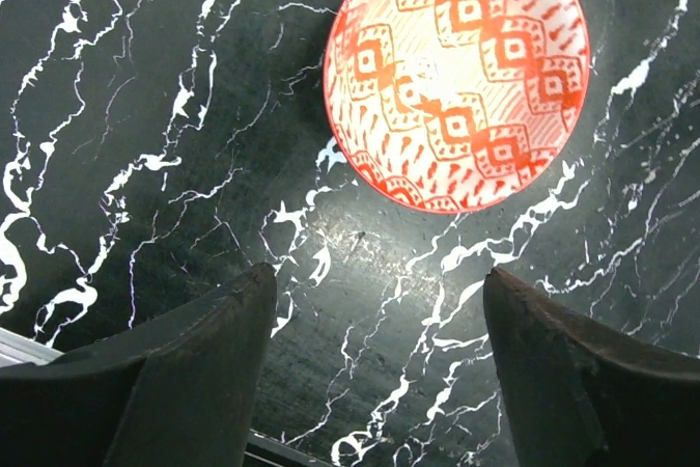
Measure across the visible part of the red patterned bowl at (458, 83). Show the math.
Actual size: about 11.7 cm
Edge pixels: (324, 91), (586, 91)
Size in the image = 586 - 324 = 262 px
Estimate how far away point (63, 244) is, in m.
0.27
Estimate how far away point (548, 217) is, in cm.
30.4
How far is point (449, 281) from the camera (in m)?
0.31
